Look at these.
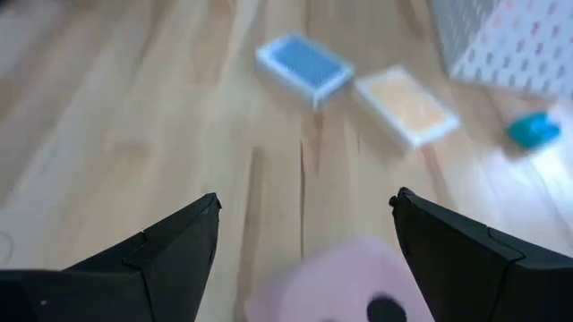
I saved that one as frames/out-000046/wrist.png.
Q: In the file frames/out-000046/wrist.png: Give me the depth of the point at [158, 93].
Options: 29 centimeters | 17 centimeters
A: 29 centimeters
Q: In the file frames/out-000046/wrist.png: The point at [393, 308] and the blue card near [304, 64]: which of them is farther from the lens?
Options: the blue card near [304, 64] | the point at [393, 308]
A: the blue card near [304, 64]
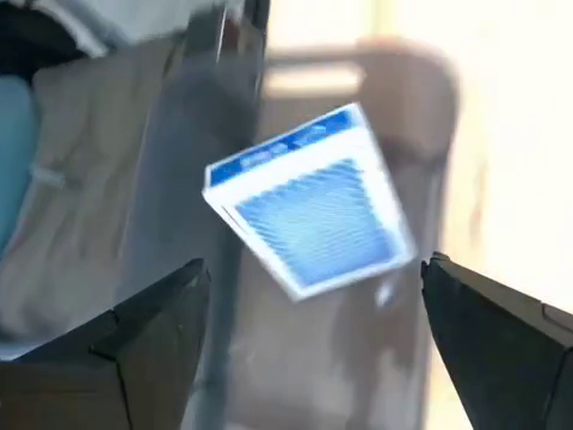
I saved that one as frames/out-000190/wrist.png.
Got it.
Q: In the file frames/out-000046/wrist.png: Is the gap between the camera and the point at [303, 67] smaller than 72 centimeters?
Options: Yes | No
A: Yes
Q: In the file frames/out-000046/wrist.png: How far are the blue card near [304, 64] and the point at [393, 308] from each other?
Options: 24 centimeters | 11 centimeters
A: 24 centimeters
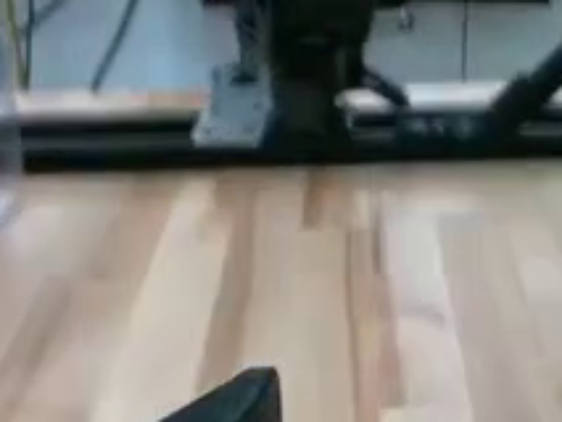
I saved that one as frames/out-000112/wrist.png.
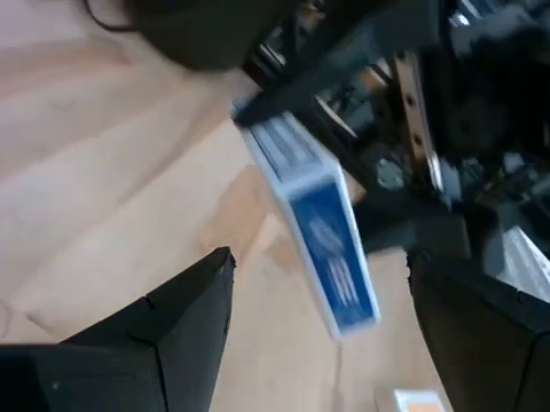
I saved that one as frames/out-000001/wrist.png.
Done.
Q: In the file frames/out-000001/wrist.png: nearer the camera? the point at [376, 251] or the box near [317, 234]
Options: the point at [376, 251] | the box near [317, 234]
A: the box near [317, 234]
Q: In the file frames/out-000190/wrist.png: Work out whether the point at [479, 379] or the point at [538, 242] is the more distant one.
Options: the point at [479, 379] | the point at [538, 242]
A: the point at [538, 242]
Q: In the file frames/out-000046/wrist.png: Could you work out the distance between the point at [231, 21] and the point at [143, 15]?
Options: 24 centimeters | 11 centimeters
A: 11 centimeters
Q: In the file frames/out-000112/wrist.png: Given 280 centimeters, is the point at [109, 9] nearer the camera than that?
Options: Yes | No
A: No
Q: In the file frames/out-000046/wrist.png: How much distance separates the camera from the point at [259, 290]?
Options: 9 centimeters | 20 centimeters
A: 20 centimeters
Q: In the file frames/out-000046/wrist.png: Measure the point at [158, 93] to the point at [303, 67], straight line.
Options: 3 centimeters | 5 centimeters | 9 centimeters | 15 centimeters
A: 15 centimeters
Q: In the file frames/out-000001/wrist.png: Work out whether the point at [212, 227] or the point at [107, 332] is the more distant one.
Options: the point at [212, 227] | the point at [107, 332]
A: the point at [212, 227]
